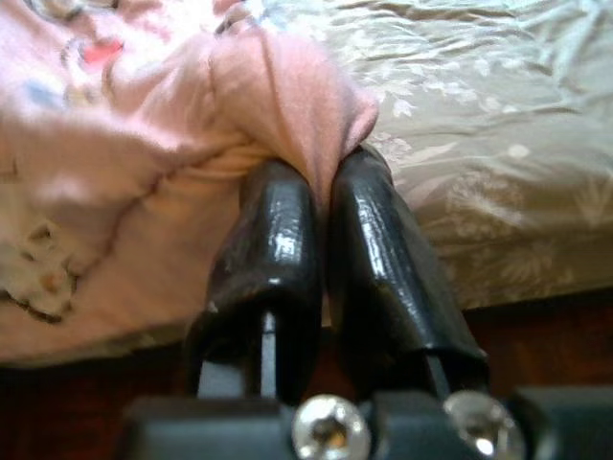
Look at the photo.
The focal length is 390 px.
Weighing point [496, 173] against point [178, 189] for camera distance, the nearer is point [178, 189].
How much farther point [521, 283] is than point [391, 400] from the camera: 45.5 centimetres.
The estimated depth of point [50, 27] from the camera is 47.2 centimetres.
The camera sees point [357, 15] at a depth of 57.0 centimetres.
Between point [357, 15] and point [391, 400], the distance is 61.8 centimetres.
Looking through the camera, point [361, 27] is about 55.5 centimetres away.
